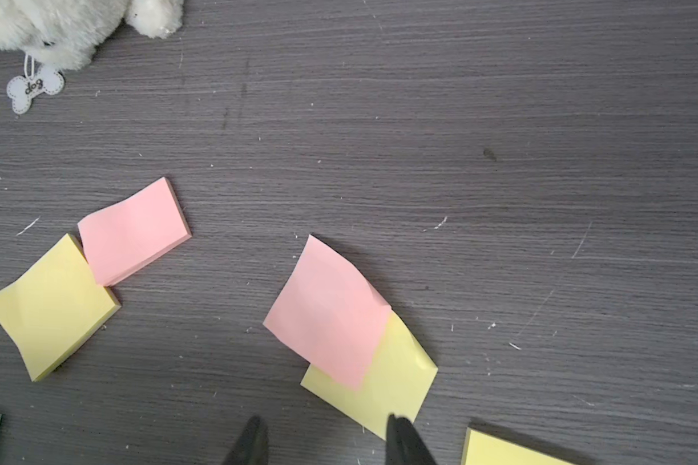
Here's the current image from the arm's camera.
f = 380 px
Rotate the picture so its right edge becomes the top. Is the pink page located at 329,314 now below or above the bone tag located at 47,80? above
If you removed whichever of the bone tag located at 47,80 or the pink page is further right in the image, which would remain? the bone tag
